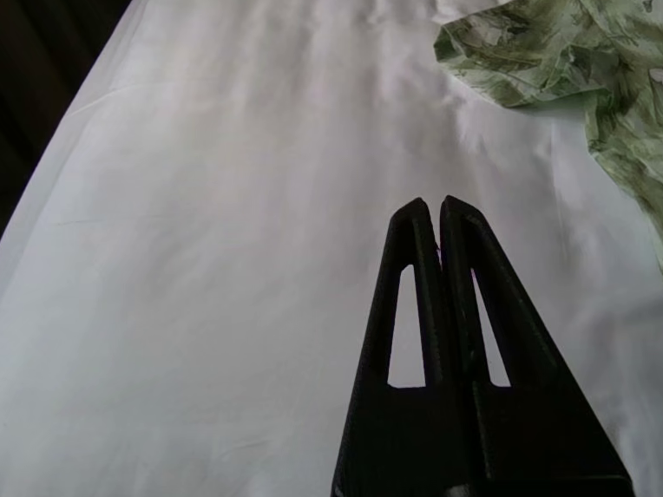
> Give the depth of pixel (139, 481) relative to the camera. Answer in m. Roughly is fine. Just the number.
0.27
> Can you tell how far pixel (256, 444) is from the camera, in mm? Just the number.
284
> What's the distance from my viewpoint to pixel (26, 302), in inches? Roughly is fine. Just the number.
14
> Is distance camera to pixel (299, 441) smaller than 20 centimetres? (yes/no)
No.
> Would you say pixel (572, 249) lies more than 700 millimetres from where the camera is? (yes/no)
No.
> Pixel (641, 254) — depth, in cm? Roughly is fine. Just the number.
33
